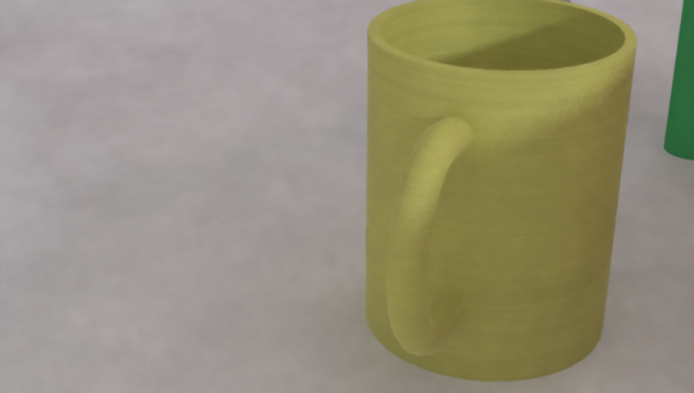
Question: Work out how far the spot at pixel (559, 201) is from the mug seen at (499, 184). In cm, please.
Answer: 1.7 cm.

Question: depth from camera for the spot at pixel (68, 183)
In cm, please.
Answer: 42.3 cm.

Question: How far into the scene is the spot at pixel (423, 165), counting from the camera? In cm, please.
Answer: 25.6 cm.

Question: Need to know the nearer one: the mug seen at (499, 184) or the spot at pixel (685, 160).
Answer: The mug seen at (499, 184).

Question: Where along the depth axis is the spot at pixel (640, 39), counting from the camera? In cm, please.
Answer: 58.6 cm.

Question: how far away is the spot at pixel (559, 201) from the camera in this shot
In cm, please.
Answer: 28.5 cm.

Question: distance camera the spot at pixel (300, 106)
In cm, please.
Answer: 49.7 cm.

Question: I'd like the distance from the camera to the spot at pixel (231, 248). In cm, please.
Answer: 37.6 cm.

